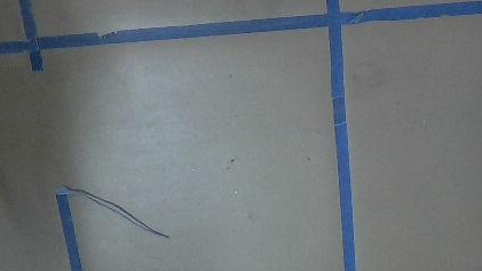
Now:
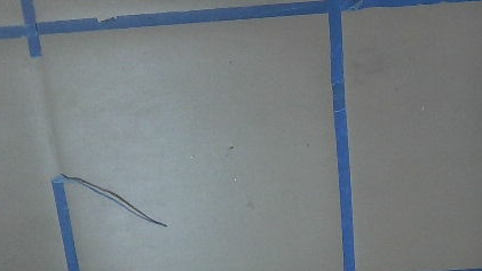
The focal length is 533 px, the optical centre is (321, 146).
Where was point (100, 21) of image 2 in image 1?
[100, 35]
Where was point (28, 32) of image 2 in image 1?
[29, 47]
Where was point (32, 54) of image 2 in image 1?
[34, 68]
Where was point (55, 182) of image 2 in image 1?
[59, 194]
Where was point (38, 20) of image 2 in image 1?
[39, 34]
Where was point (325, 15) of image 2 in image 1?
[325, 29]
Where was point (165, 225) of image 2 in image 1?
[167, 237]
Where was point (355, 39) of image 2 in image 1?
[356, 53]
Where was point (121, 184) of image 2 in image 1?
[124, 196]
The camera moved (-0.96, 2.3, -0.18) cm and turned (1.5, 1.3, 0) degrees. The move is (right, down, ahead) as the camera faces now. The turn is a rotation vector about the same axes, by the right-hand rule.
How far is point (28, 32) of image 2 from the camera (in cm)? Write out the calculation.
Match in image 1: (29, 47)
Lens distortion: small
Without the rotation = (29, 47) rotated by (-1.5, -1.3, 0) degrees = (14, 60)
Disparity in y = 60 - 32 = 28 px
Pixels from centre = 60 - 146 = -86 px
Depth = (focal length * move down - pixels from centre * move ahead) / disparity = (533 * 2.3 - (-86) * (-0.18)) / 28 = (1225.9 - 15.48) / 28 = 1210.42 / 28 = 43.2 cm
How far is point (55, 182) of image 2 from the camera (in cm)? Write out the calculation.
Match in image 1: (59, 194)
Lens distortion: small
Without the rotation = (59, 194) rotated by (-1.5, -1.3, 0) degrees = (43, 209)
Disparity in y = 209 - 182 = 27 px
Pixels from centre = 209 - 146 = 63 px
Depth = (focal length * move down - pixels from centre * move ahead) / disparity = (533 * 2.3 - 63 * (-0.18)) / 27 = (1225.9 - (-11.34)) / 27 = 1237.24 / 27 = 45.8 cm
